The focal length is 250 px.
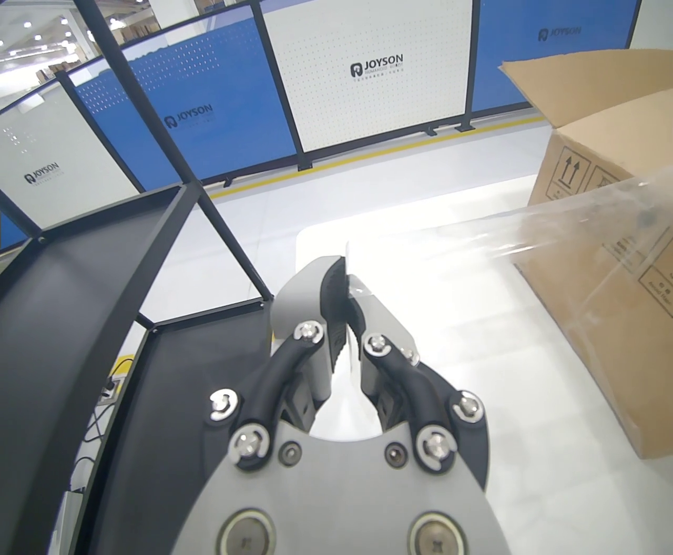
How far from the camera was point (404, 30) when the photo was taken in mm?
1690

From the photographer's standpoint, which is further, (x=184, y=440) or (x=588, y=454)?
(x=184, y=440)

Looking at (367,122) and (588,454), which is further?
(367,122)

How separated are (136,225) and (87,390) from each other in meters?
0.319

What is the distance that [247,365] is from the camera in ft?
1.896

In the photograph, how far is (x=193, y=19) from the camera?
1.558 meters

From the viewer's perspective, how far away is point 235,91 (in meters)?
1.872

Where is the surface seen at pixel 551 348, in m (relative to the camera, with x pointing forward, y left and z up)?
(0.239, -0.207, -0.070)

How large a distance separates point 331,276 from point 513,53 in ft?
9.121

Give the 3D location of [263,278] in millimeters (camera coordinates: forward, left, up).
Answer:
(1383, 433, -1)

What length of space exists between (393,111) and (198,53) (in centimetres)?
152.5

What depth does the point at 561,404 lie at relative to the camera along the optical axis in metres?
0.206

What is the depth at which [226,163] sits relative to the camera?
2.236 metres

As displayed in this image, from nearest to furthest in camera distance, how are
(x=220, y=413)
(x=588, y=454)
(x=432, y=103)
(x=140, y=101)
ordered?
(x=220, y=413), (x=588, y=454), (x=140, y=101), (x=432, y=103)

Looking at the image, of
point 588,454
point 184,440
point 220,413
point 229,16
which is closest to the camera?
point 220,413

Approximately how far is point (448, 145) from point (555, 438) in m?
2.298

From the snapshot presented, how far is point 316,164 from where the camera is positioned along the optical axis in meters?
2.285

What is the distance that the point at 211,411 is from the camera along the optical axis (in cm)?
6.8

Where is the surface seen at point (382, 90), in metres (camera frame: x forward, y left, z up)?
(1.947, -0.315, 1.493)

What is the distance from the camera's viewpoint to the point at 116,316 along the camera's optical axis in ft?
0.776

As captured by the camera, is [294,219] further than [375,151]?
No

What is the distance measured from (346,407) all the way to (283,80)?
7.674ft

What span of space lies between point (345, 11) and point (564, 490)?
8.030 feet
